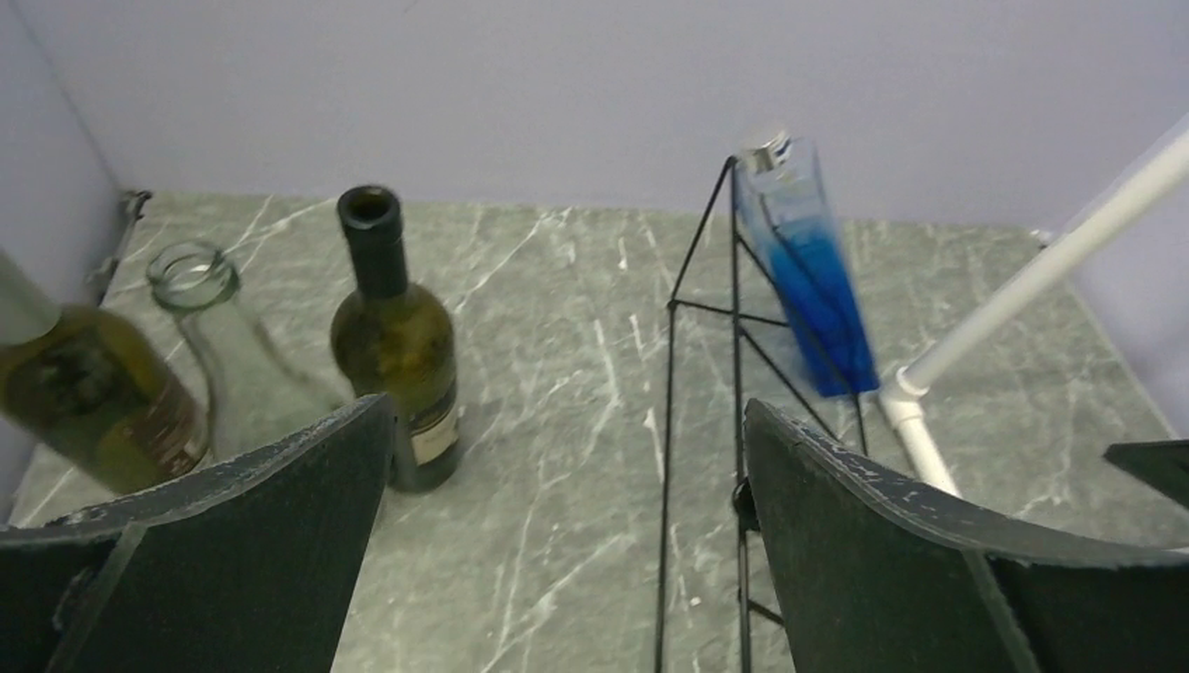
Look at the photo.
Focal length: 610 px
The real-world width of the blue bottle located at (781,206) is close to 0.059 m.
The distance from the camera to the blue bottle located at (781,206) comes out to 0.438 m.
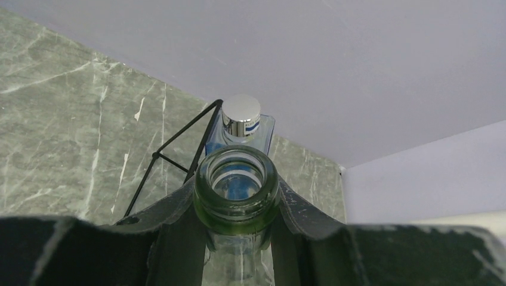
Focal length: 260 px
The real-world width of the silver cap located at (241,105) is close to 0.032 m.
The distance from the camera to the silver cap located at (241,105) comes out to 0.223 m.
